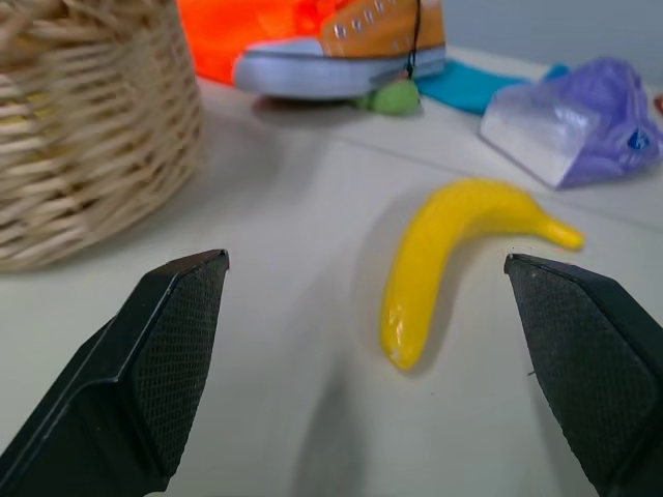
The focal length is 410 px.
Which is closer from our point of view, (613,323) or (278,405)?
(613,323)

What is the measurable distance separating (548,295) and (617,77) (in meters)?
0.30

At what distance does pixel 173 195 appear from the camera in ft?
0.80

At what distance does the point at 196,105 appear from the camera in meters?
0.25

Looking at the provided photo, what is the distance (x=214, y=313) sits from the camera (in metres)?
0.09

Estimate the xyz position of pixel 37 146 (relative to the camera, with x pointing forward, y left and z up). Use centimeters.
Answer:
(15.4, 11.0, 3.9)

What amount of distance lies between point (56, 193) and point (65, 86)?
0.04 metres

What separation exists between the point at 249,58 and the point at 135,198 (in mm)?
166

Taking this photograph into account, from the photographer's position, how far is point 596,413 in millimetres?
67

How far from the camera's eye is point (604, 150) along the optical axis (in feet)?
0.97

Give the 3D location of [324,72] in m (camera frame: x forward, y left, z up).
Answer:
(0.328, 0.002, 0.141)

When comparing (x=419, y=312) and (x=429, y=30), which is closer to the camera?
(x=419, y=312)

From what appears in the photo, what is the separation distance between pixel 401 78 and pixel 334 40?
73 mm

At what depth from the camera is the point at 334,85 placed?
13.20 inches

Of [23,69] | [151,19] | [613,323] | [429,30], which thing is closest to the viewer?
[613,323]

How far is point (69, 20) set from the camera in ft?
0.49

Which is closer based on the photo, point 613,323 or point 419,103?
point 613,323

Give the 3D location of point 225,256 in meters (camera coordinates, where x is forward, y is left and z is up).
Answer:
(0.102, 0.025, -0.002)

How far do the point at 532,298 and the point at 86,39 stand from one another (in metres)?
0.18

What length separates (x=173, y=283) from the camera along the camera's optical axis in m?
0.07

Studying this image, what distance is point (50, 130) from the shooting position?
155 millimetres

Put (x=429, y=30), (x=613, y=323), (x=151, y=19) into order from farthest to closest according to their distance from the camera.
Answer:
1. (x=429, y=30)
2. (x=151, y=19)
3. (x=613, y=323)

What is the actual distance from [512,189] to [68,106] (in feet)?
0.72
